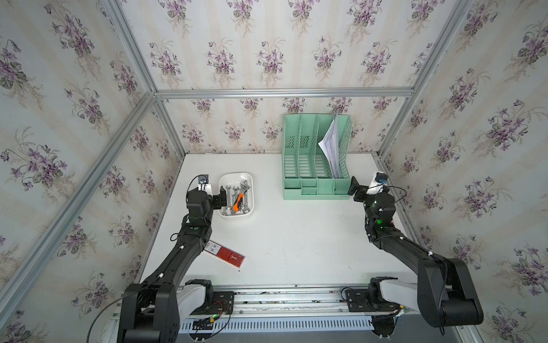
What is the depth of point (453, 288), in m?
0.463
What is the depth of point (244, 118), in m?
1.094
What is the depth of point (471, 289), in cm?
42.4
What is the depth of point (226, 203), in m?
0.799
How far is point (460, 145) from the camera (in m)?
0.774
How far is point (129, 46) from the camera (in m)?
0.792
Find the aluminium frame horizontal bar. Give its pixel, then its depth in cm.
(193, 91), 97.4 cm
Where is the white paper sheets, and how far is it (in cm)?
(329, 142), 90.9 cm
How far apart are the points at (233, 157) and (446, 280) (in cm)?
104.8
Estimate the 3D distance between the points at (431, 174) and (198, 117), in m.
1.128
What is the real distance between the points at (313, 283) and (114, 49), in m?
1.125
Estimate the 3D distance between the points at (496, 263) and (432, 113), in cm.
58.8
